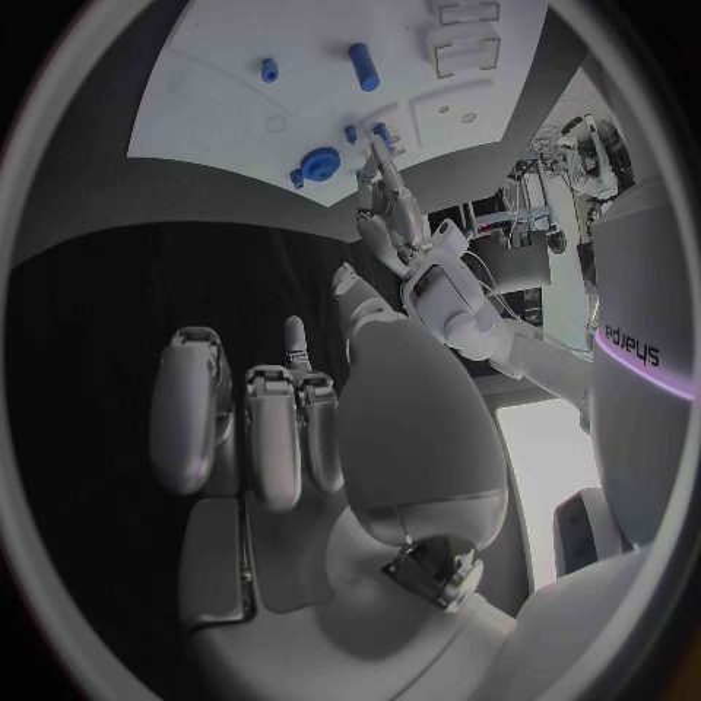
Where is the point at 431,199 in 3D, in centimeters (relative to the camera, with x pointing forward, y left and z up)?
(51.7, -27.0, 38.0)

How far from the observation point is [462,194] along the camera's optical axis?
499mm

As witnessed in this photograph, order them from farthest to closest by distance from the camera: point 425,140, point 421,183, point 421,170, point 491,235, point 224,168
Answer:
1. point 491,235
2. point 421,183
3. point 421,170
4. point 425,140
5. point 224,168

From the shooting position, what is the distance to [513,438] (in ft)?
5.191

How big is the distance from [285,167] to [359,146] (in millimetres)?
116

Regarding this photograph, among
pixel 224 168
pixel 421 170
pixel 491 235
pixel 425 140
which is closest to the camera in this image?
pixel 224 168

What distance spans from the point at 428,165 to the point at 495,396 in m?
2.567

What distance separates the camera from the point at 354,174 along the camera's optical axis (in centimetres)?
31.5

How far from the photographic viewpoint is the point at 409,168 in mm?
333

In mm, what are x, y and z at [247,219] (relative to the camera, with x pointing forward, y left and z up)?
(347, 206, 218)

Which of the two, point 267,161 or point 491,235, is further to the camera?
point 491,235

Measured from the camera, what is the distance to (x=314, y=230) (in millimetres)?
550

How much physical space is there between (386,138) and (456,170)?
0.948 feet

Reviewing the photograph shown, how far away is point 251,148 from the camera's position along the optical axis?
17.6cm

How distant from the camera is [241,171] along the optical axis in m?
0.206

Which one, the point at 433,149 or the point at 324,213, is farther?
the point at 324,213

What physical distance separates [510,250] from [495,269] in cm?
17.6

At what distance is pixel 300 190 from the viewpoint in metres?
0.318

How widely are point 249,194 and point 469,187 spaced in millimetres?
591

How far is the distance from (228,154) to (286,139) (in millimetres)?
74

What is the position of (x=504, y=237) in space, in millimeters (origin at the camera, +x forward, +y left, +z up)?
(1164, -1261, 717)

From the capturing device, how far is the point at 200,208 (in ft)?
0.773

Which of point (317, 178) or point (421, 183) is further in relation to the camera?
point (421, 183)
